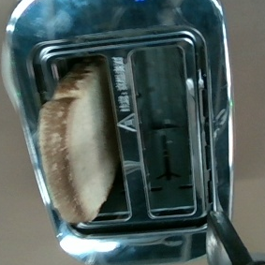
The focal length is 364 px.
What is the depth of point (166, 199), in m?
0.289
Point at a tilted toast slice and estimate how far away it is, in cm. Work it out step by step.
Pixel: (80, 144)
Edges: (67, 74), (89, 221)
Apparent size = √((89 − 67)² + (221 − 74)²) = 149 px
Real size ≈ 10.4 cm
Distance = focal length × real size / apparent size = 364 × 10.4 / 149 = 25.4 cm
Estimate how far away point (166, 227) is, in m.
0.295
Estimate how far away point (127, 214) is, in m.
0.293
